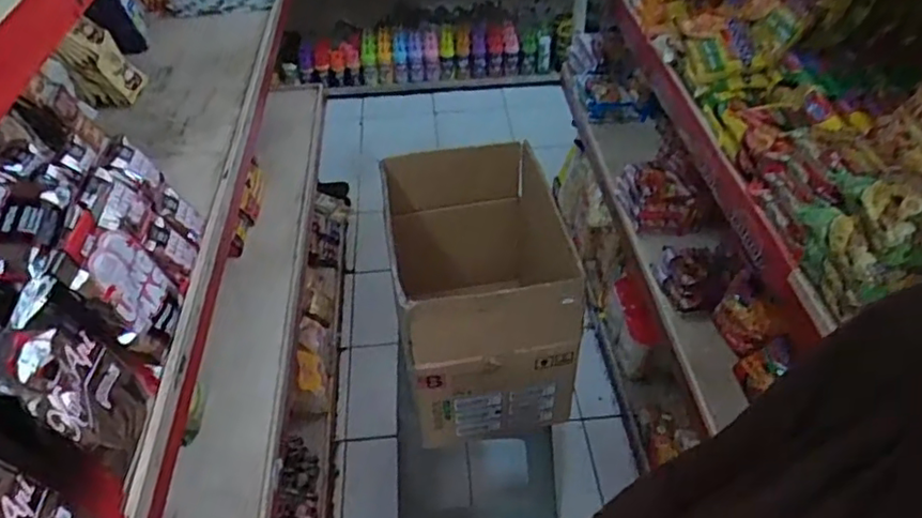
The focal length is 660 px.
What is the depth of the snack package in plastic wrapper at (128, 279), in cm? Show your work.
Edge pixels: (68, 237), (177, 318)
Actual size ≈ 14.3 cm
Size in pixels = √((177 - 68)² + (318 - 237)²) = 136 px
Depth = focal length × actual size / size in pixels = 660 × 14.3 / 136 = 69.4 cm
